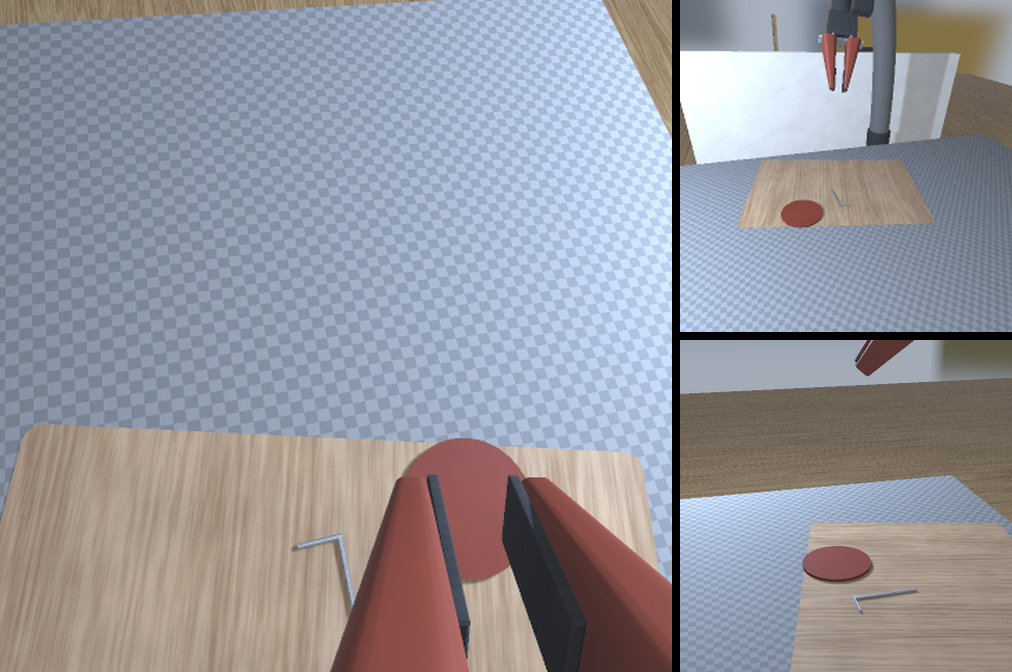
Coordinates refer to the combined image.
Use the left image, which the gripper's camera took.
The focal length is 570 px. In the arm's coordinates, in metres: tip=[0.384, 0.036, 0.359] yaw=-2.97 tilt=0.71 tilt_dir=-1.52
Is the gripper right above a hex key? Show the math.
Hex key: pixel (343, 559)
Where the gripper would land if it went straight down: (357, 545)
Gap right in the picture ≈ -0.008 m
Gap up in the picture ≈ -0.008 m
Picture right, in the arm's axes = (cos(yaw), sin(yaw)) = (cos(-2.97), sin(-2.97)) = (-0.985, -0.171)
Picture up, in the arm's axes = (-sin(yaw), cos(yaw)) = (0.171, -0.985)
Move = gap right * picture right + gap up * picture up = -0.008 * (-0.985, -0.171) + (-0.008) * (0.171, -0.985) = (0.007, 0.009) m
New position = tip + move = (0.384, 0.036) + (0.007, 0.009) = (0.391, 0.045) m
Length of the move = sqrt(0.007^2 + 0.009^2) = 0.011 m
Lined up (within 0.02 m)? 0.011 < 0.02, so yes
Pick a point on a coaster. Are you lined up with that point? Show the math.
Coaster: pixel (472, 500)
Where the gripper would land if it went straight down: (357, 545)
Gap right in the picture ≈ 0.079 m
Gap up in the picture ≈ 0.030 m
Picture right, in the arm's axes = (cos(yaw), sin(yaw)) = (cos(-2.97), sin(-2.97)) = (-0.985, -0.171)
Picture up, in the arm's axes = (-sin(yaw), cos(yaw)) = (0.171, -0.985)
Move = gap right * picture right + gap up * picture up = 0.079 * (-0.985, -0.171) + 0.030 * (0.171, -0.985) = (-0.073, -0.043) m
New position = tip + move = (0.384, 0.036) + (-0.073, -0.043) = (0.311, -0.007) m
Length of the move = sqrt((-0.073)^2 + (-0.043)^2) = 0.085 m
Lined up (within 0.02 m)? 0.085 >= 0.02, so no
